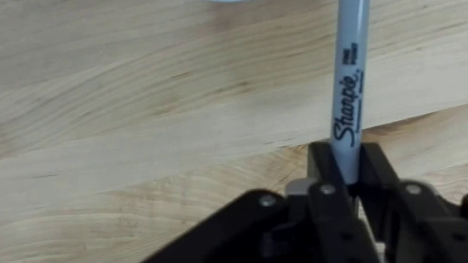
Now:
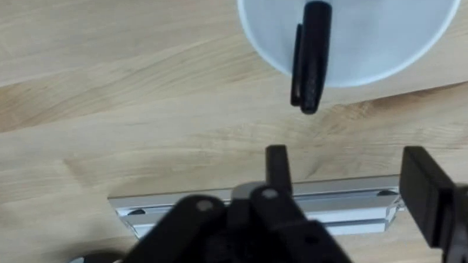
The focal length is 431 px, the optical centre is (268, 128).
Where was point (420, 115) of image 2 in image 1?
hidden
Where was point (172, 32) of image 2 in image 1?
[87, 50]
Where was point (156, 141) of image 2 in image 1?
[66, 202]
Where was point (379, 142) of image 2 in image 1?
hidden
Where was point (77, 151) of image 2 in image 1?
out of view
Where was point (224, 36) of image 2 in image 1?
[145, 54]
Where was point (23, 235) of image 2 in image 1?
out of view
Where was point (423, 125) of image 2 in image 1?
hidden
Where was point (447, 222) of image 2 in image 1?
on the gripper
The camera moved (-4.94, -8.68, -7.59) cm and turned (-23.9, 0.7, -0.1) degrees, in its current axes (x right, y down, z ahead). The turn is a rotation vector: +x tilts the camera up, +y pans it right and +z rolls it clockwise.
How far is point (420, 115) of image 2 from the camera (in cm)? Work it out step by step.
Same point in image 1: hidden, so can't triangulate
Estimated depth: about 35.4 cm
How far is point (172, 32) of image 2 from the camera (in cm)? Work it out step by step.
Same point in image 1: (87, 50)
Lens distortion: small
With the camera's turn undone = (87, 50) rotated by (23.9, -0.7, 0.1) degrees = (46, -166)
Shift in y = -166 - 32 = -198 px
Pixels from centre = -166 - 128 = -294 px
Depth = (focal length * move down - pixels from centre * move ahead) / shift = (431 * (-8.68) - (-294) * (-7.59)) / (-198) = (-3741.08 - 2231.46) / (-198) = -5972.54 / (-198) = 30.2 cm
